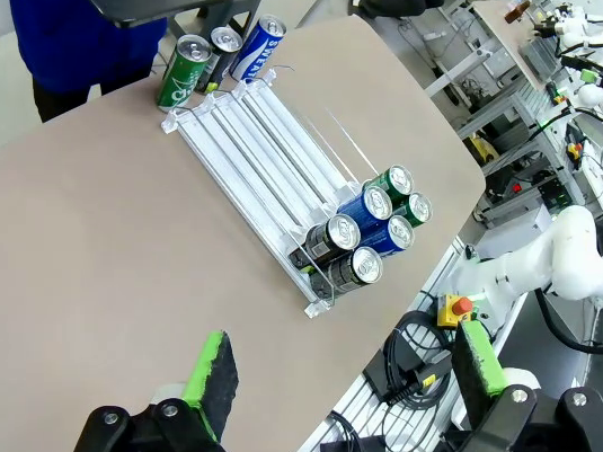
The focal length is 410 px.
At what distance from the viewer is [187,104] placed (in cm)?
62.9

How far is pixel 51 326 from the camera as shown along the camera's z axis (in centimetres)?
42.4

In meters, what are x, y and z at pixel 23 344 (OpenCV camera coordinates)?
(-0.336, 0.143, 0.398)

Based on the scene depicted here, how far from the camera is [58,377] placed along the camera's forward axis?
408 mm

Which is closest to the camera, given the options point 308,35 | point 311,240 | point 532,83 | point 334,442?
point 311,240

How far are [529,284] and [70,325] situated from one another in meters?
0.93

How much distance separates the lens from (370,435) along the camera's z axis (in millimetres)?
756

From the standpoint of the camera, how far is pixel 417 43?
3096 mm

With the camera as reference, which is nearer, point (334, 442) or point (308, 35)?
point (334, 442)

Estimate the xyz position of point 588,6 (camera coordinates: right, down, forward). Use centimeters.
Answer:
(275.2, -211.4, 280.7)

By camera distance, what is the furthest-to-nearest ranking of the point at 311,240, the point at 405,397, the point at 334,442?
1. the point at 405,397
2. the point at 334,442
3. the point at 311,240

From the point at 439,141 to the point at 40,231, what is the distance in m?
0.90

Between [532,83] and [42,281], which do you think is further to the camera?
[532,83]

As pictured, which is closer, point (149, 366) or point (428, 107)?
point (149, 366)

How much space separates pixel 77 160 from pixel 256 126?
0.31m

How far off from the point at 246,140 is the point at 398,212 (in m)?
0.28

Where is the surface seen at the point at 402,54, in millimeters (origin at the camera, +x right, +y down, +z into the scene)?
(773, -1314, 2880)

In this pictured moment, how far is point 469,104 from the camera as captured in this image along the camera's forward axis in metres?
3.00

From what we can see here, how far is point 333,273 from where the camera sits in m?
0.57

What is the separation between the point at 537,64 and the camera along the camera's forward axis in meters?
1.77

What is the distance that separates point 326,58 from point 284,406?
2.359 ft

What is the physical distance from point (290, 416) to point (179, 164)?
0.41 m

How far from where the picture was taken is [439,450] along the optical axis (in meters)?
0.83
